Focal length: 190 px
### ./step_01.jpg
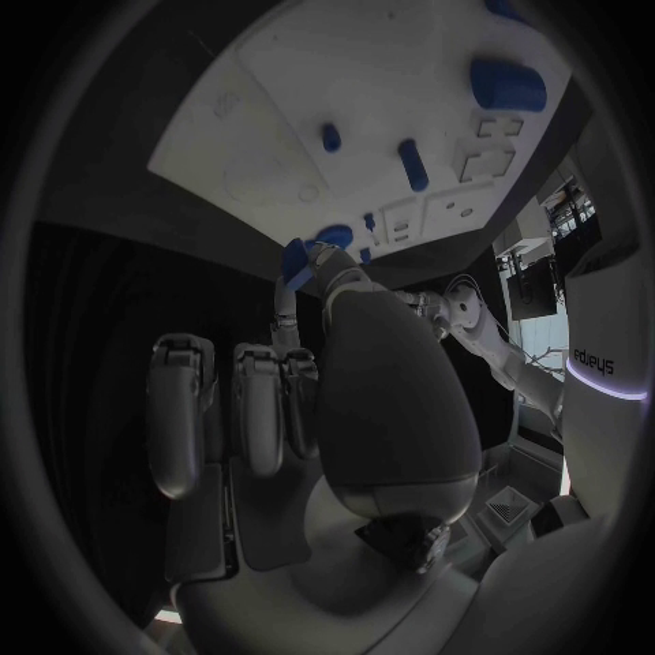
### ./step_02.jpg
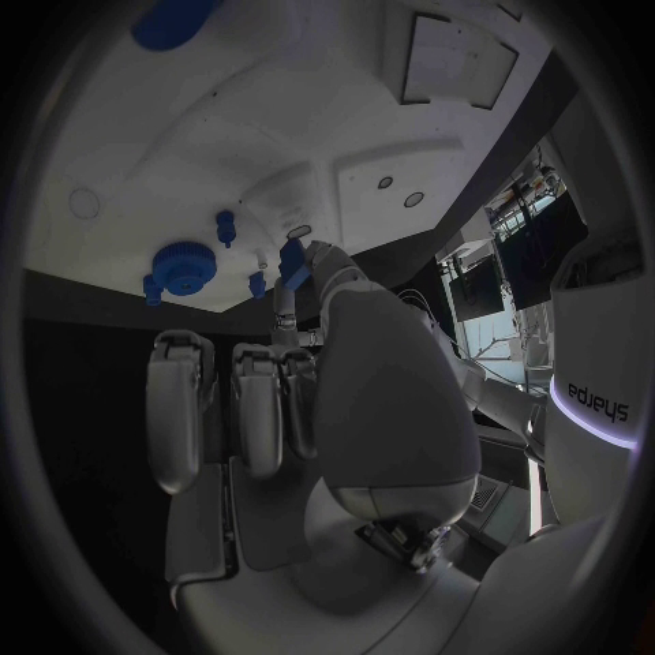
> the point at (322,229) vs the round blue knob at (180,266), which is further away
point at (322,229)
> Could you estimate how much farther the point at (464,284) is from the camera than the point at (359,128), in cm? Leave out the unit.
118.3
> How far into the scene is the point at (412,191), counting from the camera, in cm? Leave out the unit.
14.6
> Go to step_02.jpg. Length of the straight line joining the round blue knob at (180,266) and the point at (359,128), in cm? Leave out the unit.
15.8
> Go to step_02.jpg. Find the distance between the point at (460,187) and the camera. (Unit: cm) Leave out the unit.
15.2
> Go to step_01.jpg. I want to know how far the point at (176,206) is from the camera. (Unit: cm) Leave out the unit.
14.9
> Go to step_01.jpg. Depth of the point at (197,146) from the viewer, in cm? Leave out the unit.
9.8
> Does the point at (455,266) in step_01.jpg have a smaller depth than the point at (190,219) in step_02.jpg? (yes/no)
no
